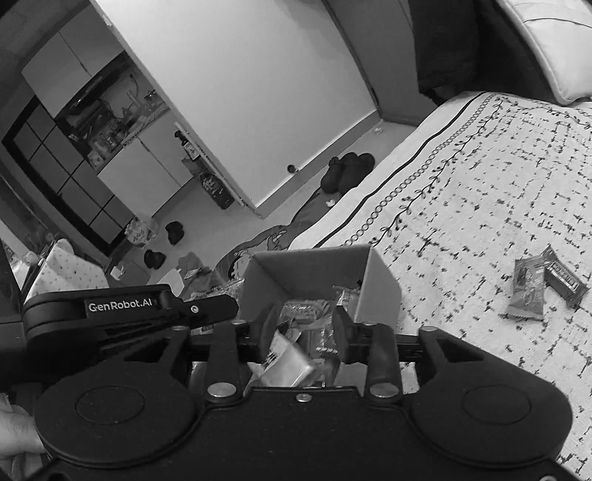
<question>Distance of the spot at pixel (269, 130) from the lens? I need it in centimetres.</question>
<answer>122.6 cm</answer>
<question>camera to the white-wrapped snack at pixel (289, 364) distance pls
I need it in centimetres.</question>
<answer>23.9 cm</answer>
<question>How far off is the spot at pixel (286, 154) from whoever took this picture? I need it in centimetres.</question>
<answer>131.9 cm</answer>
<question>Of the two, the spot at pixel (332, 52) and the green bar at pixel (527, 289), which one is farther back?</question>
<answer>The spot at pixel (332, 52)</answer>
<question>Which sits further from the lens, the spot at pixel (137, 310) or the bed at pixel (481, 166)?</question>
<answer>The bed at pixel (481, 166)</answer>
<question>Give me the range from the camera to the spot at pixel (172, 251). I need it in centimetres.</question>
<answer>171.6 cm</answer>
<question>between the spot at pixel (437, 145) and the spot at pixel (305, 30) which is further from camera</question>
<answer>The spot at pixel (305, 30)</answer>
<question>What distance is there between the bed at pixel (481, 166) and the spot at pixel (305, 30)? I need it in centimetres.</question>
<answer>121.7 cm</answer>
